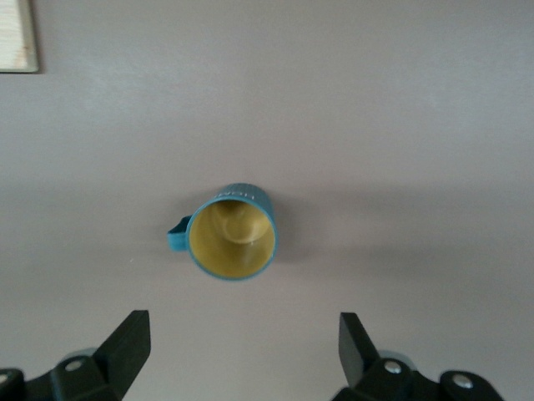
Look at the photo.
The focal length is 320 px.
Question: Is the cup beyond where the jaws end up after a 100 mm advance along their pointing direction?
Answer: Yes

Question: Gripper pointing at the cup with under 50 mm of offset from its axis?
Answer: Yes

